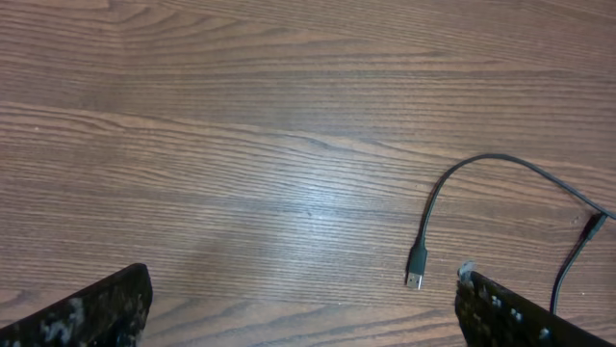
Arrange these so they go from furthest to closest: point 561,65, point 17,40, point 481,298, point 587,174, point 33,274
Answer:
point 561,65 > point 587,174 > point 17,40 > point 33,274 > point 481,298

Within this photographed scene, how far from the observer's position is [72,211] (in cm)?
27.2

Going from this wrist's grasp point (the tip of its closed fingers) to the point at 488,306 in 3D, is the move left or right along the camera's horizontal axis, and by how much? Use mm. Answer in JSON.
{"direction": "right", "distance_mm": 47}

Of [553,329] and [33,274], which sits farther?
[33,274]

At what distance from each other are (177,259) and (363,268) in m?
0.17

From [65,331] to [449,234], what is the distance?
1.044ft

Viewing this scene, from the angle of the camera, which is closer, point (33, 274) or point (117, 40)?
point (33, 274)

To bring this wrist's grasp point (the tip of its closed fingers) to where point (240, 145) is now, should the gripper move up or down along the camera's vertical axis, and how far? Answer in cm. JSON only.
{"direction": "up", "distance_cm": 6.2}

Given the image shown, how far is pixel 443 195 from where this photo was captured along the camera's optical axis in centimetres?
32.4

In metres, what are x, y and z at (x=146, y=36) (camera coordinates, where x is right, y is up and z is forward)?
(-0.166, 0.141, 0.319)

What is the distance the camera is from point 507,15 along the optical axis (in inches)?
15.39

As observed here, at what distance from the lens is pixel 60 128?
286mm

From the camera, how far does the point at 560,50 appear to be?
39.0cm

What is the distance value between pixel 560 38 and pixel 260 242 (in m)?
0.45

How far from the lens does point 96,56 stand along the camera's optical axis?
0.31 meters

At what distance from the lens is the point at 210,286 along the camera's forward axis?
274mm

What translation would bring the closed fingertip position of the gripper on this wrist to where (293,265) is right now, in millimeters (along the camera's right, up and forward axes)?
(-14, -50, 193)

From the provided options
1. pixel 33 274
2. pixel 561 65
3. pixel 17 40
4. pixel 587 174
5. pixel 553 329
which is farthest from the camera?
pixel 561 65

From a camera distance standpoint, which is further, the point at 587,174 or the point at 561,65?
the point at 561,65

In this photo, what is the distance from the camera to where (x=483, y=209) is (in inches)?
12.88

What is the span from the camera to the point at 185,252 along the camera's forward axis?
27.8cm

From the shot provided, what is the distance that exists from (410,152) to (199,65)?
0.24 m

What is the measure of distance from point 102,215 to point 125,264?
0.05 metres

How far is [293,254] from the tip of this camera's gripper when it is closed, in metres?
0.20

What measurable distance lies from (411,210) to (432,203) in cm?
2.3

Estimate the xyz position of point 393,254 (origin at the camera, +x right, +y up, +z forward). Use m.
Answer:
(0.082, -0.078, 0.303)

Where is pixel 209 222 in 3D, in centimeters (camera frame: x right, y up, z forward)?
(-9.1, -4.4, 28.6)
